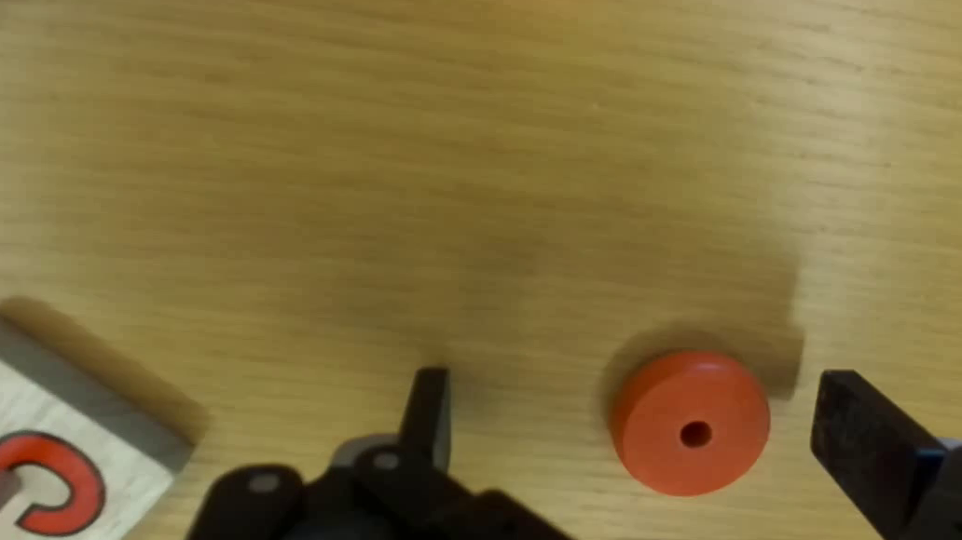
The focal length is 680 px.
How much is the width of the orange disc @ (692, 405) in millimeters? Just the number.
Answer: 37
